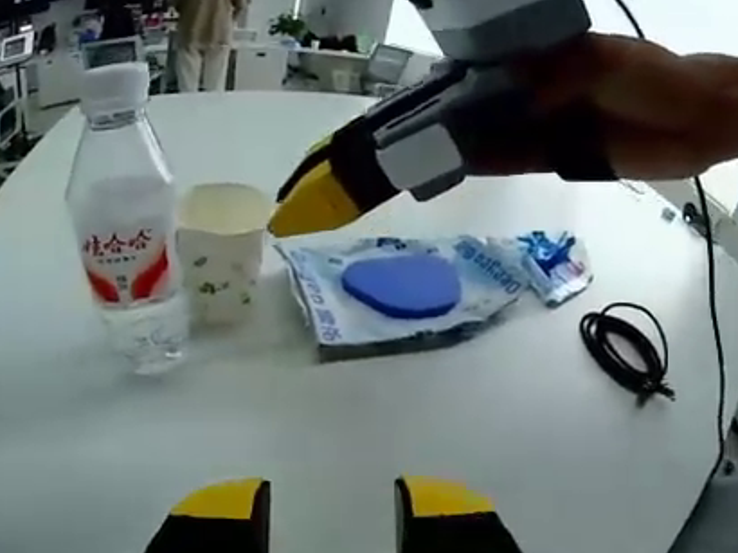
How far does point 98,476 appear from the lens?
0.138 metres

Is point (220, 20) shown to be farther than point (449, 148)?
Yes

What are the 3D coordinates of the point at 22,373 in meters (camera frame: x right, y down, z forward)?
(-0.225, 0.057, 0.165)

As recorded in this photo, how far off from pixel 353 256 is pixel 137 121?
222 mm

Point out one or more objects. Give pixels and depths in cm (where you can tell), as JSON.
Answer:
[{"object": "blue-and-white packet", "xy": [323, 303], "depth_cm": 26.4}, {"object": "clear water bottle", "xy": [121, 227]}, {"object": "white table", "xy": [17, 444]}, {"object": "paper cup", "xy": [222, 254], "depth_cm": 20.6}, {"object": "small blue wrapper", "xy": [548, 260], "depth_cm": 39.3}, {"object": "coiled black cable", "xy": [625, 350]}]

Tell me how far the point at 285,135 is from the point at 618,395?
598 millimetres

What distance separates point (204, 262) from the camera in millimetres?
209

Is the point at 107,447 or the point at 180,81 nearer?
the point at 107,447

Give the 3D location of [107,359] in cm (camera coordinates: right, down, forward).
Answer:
(-16.6, 5.0, 19.7)

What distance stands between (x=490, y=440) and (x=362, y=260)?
18.0cm

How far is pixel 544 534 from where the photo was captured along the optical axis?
166mm

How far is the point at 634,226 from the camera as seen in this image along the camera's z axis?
2.461ft

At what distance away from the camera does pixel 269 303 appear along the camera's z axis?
27.3 cm

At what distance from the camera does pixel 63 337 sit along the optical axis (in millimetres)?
199

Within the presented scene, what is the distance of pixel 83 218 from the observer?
13.0cm

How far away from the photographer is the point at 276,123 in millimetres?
664

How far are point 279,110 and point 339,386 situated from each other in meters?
0.705

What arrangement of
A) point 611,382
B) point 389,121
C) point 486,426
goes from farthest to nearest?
1. point 611,382
2. point 486,426
3. point 389,121
